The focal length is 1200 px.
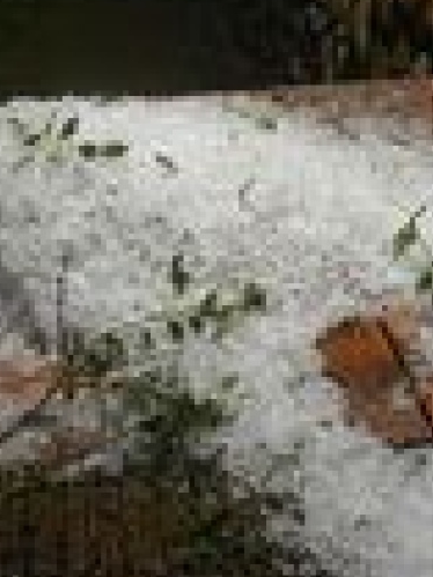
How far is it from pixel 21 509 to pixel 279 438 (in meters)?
0.35

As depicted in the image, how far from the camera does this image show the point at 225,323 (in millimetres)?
1811

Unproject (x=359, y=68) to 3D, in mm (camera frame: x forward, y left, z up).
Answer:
(5016, -599, 920)

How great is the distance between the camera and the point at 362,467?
1.54m

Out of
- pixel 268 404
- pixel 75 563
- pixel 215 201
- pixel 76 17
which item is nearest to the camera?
pixel 75 563

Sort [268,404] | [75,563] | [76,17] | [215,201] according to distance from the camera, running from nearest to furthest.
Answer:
[75,563] → [268,404] → [215,201] → [76,17]

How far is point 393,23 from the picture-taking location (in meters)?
4.40

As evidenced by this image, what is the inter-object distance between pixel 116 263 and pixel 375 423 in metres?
0.55

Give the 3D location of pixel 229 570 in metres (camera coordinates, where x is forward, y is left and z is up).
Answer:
(1.37, -0.01, -0.31)

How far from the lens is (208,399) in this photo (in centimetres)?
166

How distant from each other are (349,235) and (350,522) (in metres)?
0.69

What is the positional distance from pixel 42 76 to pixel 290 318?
571cm

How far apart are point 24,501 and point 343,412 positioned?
0.44m

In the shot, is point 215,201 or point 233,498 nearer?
point 233,498

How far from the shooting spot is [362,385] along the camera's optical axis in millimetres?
1662

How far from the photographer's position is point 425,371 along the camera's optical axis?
1691 millimetres

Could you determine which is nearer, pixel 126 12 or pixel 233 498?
pixel 233 498

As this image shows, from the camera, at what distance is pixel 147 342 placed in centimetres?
177

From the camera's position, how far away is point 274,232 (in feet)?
6.69

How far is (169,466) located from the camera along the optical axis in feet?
5.06

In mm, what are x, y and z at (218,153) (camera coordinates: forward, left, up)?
(2275, -4, 257)

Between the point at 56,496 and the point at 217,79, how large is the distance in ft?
19.5

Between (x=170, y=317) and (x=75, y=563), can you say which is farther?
(x=170, y=317)
